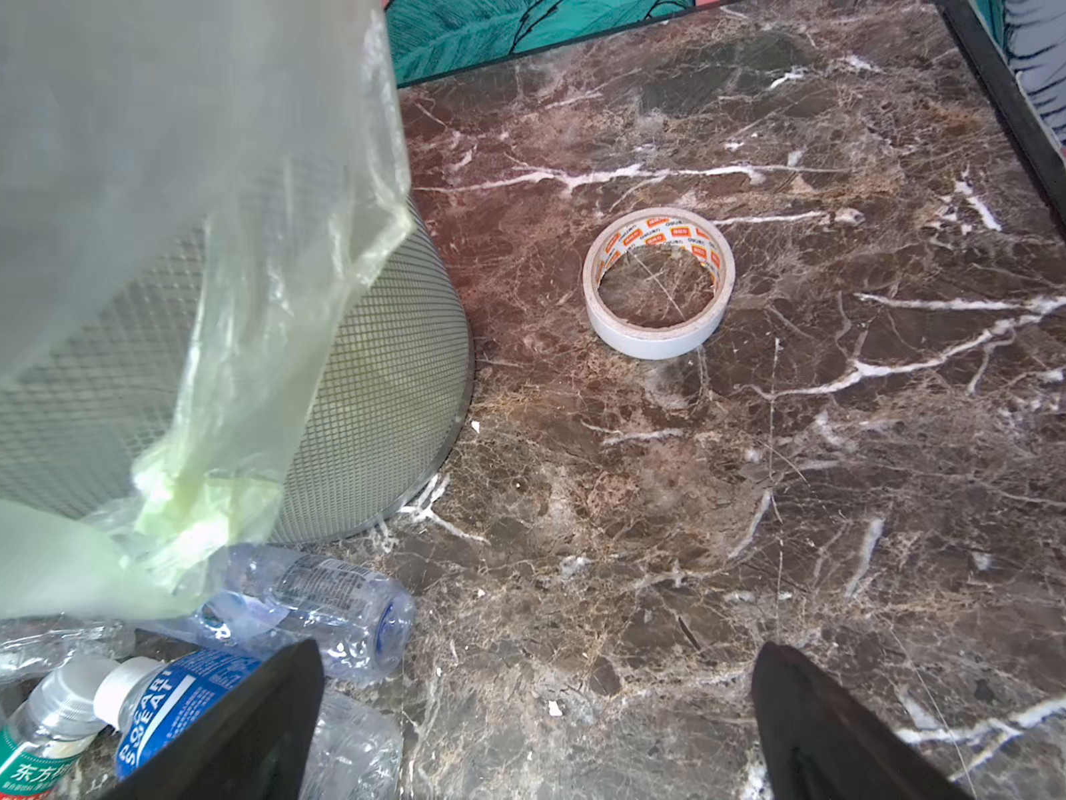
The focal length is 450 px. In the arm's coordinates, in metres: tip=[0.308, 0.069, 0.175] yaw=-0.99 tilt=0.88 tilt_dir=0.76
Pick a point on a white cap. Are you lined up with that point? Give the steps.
White cap: at (123, 679)
Where the gripper would land, going straight down: (592, 636)
Offset right in the image ~ -0.254 m
Offset up in the image ~ -0.020 m
Image right, in the arm's axes = (cos(yaw), sin(yaw)) = (cos(-0.99), sin(-0.99)) = (0.549, -0.836)
Image up, in the arm's axes = (-sin(yaw), cos(yaw)) = (0.836, 0.549)
Move = offset right * image right + offset up * image up = -0.254 * (0.549, -0.836) + (-0.020) * (0.836, 0.549) = (-0.156, 0.201) m
New position = tip + move = (0.308, 0.069) + (-0.156, 0.201) = (0.152, 0.270) m
Distance to move = sqrt((-0.156)**2 + 0.201**2) = 0.254 m
Lined up (within 0.02 m)? 0.254 >= 0.02, so no
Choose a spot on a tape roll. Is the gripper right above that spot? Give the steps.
Tape roll: at (652, 226)
Where the gripper would land, going straight down: (592, 636)
Offset right in the image ~ 0.055 m
Offset up in the image ~ 0.233 m
Image right, in the arm's axes = (cos(yaw), sin(yaw)) = (cos(-0.99), sin(-0.99)) = (0.549, -0.836)
Image up, in the arm's axes = (-sin(yaw), cos(yaw)) = (0.836, 0.549)
Move = offset right * image right + offset up * image up = 0.055 * (0.549, -0.836) + 0.233 * (0.836, 0.549) = (0.225, 0.082) m
New position = tip + move = (0.308, 0.069) + (0.225, 0.082) = (0.533, 0.151) m
Distance to move = sqrt(0.225**2 + 0.082**2) = 0.239 m
Lined up (within 0.02 m)? 0.239 >= 0.02, so no
